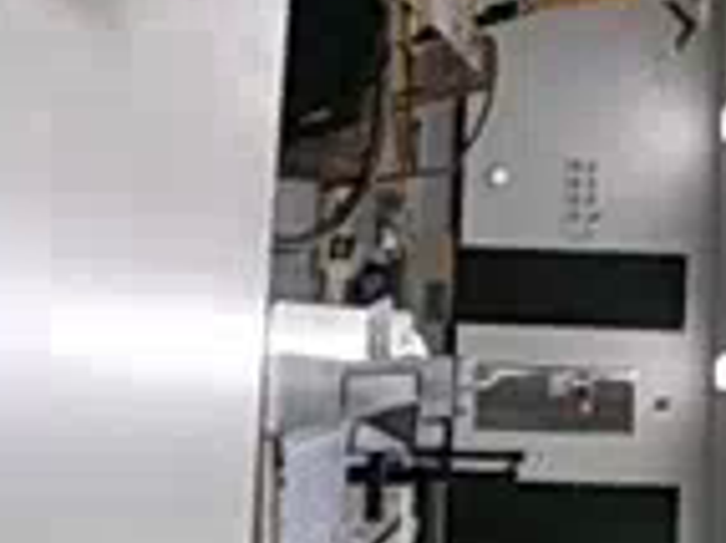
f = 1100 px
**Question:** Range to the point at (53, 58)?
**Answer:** around 469 mm

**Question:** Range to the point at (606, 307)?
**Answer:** around 10209 mm

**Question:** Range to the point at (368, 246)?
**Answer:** around 5478 mm

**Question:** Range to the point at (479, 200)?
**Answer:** around 10484 mm

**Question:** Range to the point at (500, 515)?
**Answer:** around 10165 mm

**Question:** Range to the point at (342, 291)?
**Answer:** around 5250 mm

